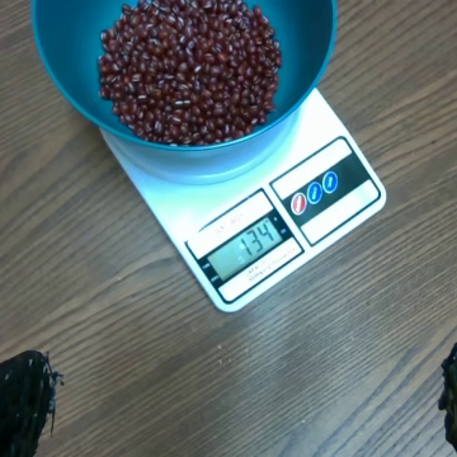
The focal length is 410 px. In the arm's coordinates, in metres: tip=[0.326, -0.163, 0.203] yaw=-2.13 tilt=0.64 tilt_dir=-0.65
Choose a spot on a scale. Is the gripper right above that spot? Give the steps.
Scale: pixel (283, 216)
Going straight down, the gripper lands at: (231, 328)
Gap right in the image ≈ 0.036 m
Gap up in the image ≈ 0.079 m
Image right, in the arm's axes = (cos(yaw), sin(yaw)) = (cos(-2.13), sin(-2.13)) = (-0.531, -0.848)
Image up, in the arm's axes = (-sin(yaw), cos(yaw)) = (0.848, -0.531)
Move = gap right × image right + gap up × image up = 0.036 × (-0.531, -0.848) + 0.079 × (0.848, -0.531) = (0.048, -0.072) m
Target = tip + move = (0.326, -0.163) + (0.048, -0.072) = (0.374, -0.235) m
Length of the move = √(0.048² + (-0.072)²) = 0.087 m
Lined up (within 0.02 m)? 0.087 ≥ 0.02, so no
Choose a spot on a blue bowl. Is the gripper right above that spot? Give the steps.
Blue bowl: pixel (79, 64)
Going straight down, the gripper lands at: (231, 328)
Gap right in the image ≈ -0.099 m
Gap up in the image ≈ 0.162 m
Image right, in the arm's axes = (cos(yaw), sin(yaw)) = (cos(-2.13), sin(-2.13)) = (-0.531, -0.848)
Image up, in the arm's axes = (-sin(yaw), cos(yaw)) = (0.848, -0.531)
Move = gap right × image right + gap up × image up = -0.099 × (-0.531, -0.848) + 0.162 × (0.848, -0.531) = (0.190, -0.002) m
Target = tip + move = (0.326, -0.163) + (0.190, -0.002) = (0.516, -0.165) m
Length of the move = √(0.190² + (-0.002)²) = 0.190 m
Lined up (within 0.02 m)? 0.190 ≥ 0.02, so no
